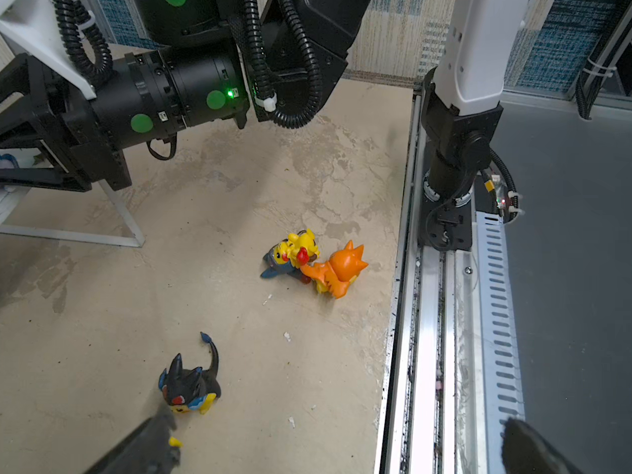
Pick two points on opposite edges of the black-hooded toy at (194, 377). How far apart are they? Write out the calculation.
Real size ≈ 5.4 cm
Endpoints: (174, 357), (216, 399)
Size in the image = √((216 − 174)² + (399 − 357)²) = 59 px
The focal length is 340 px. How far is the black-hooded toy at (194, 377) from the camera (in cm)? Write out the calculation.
Depth = focal length × real size ÷ size in the image = 340 × 5.4 ÷ 59 = 31.1 cm
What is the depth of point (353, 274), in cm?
38.5
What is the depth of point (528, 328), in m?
0.39
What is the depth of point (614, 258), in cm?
44.5
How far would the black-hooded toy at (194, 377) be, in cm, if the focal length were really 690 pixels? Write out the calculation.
Depth = focal length × real size ÷ size in the image = 690 × 5.4 ÷ 59 = 63.2 cm
